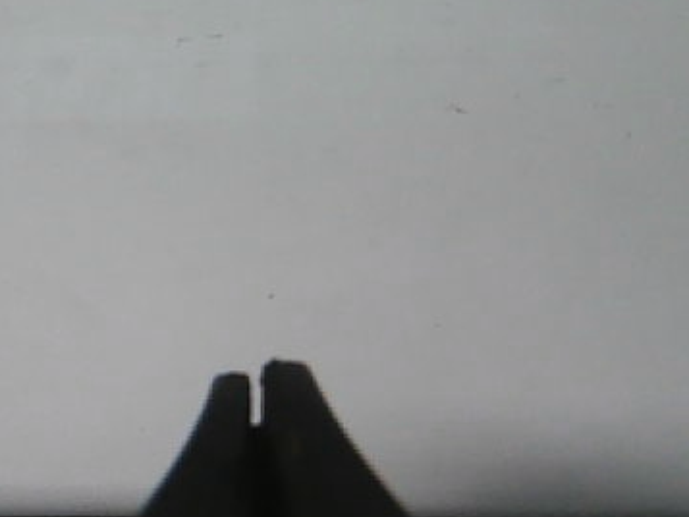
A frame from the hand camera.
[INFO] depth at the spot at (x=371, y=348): 0.305 m
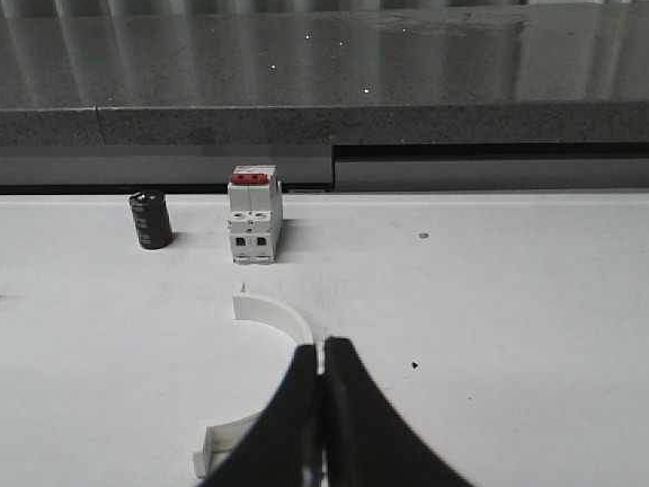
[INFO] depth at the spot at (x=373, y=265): 0.465 m
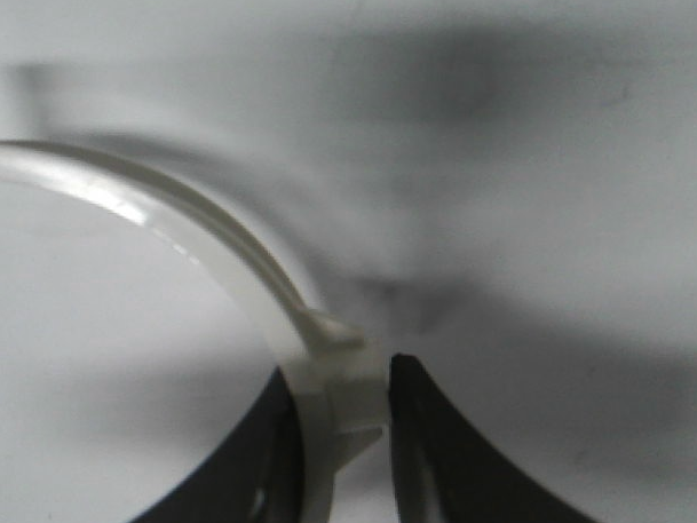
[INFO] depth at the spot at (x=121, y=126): 0.127 m
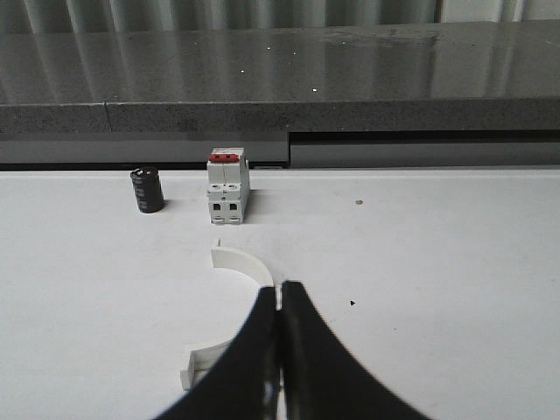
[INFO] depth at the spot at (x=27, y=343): 0.337 m
